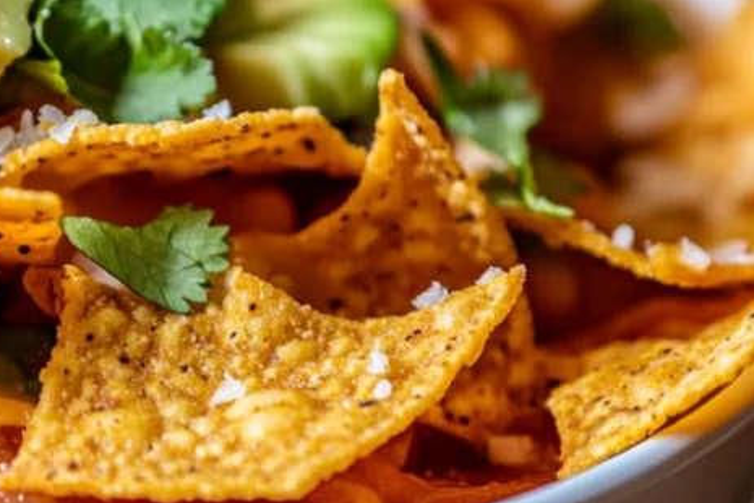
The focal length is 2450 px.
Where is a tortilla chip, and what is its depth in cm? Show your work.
Pixel: (255, 359)
Edge pixels: (31, 424), (509, 309)
Size in the image = sqrt((509 - 31)^2 + (424 - 309)^2) = 492 px
Physical size: about 4.0 cm
Depth = focal length * physical size / size in the image = 2450 * 4.0 / 492 = 19.9 cm
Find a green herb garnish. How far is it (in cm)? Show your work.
Pixel: (495, 125)
Edge pixels: (428, 34), (548, 214)
Size in the image = sqrt((548 - 428)^2 + (214 - 34)^2) = 216 px
Physical size: about 2.1 cm
Depth = focal length * physical size / size in the image = 2450 * 2.1 / 216 = 23.8 cm
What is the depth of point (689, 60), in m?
0.282
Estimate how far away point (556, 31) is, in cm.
28.7
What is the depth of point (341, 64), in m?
0.230
